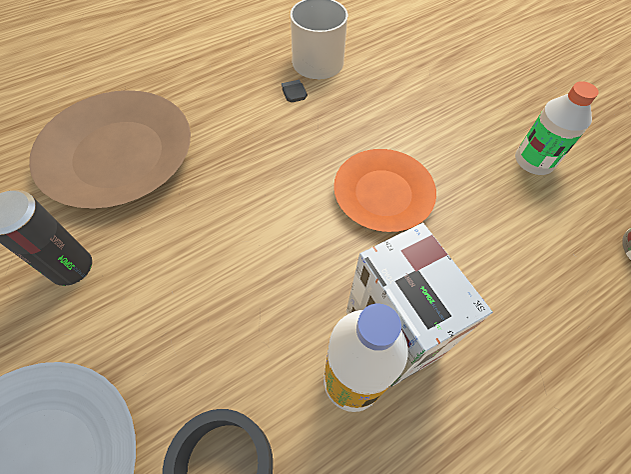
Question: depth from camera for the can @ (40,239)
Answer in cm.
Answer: 42.7 centimetres

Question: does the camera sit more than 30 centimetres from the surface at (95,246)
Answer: Yes

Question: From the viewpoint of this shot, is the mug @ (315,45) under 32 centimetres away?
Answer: No

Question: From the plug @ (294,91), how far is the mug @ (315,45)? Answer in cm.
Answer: 7.7 centimetres

